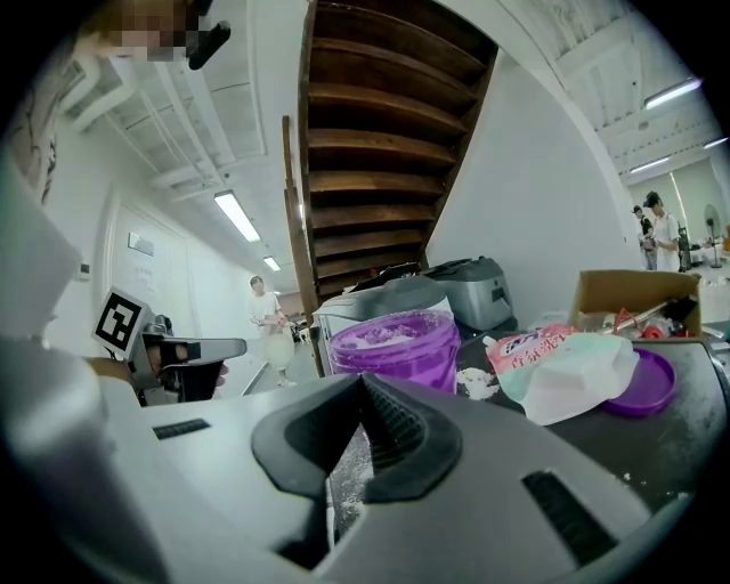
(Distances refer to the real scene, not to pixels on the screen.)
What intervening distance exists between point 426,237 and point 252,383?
3.189m

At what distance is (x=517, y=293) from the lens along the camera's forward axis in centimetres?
101.7

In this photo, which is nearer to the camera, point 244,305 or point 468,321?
point 468,321

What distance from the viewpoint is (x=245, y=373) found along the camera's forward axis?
216.3 centimetres

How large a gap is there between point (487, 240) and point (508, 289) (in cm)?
41.8

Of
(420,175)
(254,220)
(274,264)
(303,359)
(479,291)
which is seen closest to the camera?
(479,291)

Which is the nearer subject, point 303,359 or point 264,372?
point 264,372

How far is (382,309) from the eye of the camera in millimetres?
555

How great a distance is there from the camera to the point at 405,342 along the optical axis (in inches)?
5.93

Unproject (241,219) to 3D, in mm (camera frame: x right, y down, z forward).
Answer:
(-1522, -857, 1750)

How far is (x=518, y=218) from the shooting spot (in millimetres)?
889

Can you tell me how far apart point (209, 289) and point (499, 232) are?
311.9cm

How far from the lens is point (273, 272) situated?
13.639ft

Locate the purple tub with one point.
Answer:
(395, 341)

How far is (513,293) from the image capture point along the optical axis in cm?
104.4

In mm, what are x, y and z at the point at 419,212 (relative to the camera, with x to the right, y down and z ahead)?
(509, -735, 1523)

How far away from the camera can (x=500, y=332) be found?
41.7cm

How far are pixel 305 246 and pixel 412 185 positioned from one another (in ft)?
3.745
